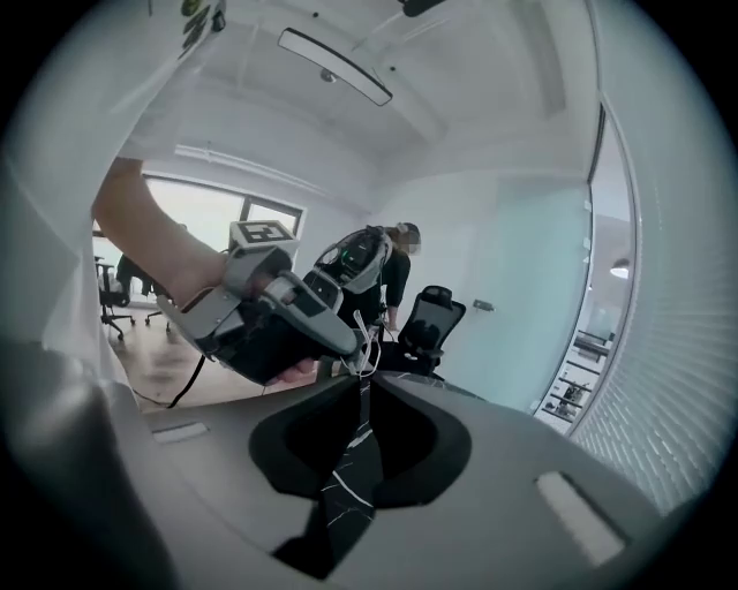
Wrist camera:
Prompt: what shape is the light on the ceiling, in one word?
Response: rectangular

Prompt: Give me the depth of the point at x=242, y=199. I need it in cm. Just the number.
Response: 214

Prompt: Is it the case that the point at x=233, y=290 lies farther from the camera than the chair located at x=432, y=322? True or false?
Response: false

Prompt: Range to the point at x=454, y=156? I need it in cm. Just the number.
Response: 185

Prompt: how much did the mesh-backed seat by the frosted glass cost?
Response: i can't tell its price from the photo.

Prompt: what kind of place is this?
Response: it looks like a bright indoor office with white walls and a glass partition.

